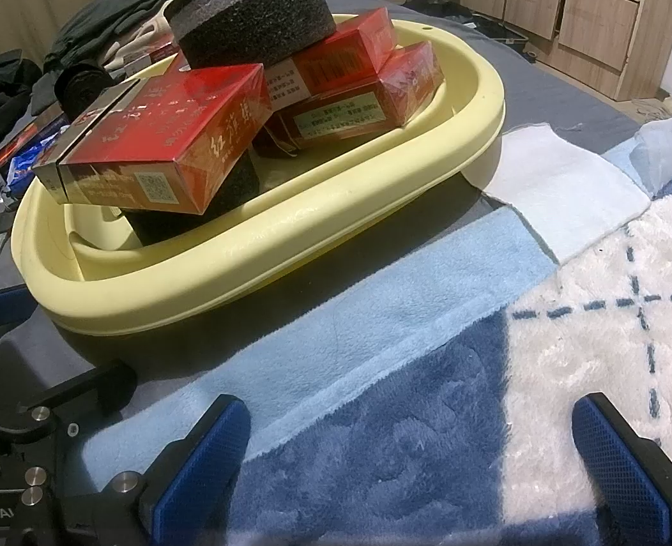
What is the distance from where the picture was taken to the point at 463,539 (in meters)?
0.08

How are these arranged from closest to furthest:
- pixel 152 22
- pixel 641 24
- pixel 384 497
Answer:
pixel 384 497, pixel 152 22, pixel 641 24

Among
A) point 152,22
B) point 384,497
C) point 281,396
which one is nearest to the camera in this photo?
point 384,497

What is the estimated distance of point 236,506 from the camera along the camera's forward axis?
0.318 feet

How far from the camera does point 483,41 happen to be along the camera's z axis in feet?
1.00

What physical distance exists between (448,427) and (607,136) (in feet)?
0.66

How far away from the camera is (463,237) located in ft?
0.47

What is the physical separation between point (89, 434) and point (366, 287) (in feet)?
0.38

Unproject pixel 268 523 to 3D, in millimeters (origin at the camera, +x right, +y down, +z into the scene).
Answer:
(-21, 66, 91)

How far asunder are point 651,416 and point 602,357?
0.99 inches

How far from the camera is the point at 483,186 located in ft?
0.54

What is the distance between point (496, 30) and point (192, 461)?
6.164ft

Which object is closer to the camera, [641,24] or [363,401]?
[363,401]

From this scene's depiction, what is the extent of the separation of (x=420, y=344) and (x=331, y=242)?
0.156 ft

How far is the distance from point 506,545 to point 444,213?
129 mm

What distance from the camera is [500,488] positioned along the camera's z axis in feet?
0.28

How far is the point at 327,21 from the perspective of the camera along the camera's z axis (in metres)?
0.15

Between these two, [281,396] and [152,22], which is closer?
[281,396]

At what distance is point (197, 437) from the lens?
0.295 feet

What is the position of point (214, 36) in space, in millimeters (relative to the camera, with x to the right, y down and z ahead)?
(-55, -98, 141)

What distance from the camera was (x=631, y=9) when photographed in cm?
92.5

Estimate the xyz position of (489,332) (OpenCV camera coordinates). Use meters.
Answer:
(0.047, 0.018, 0.117)

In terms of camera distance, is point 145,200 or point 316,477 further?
point 145,200
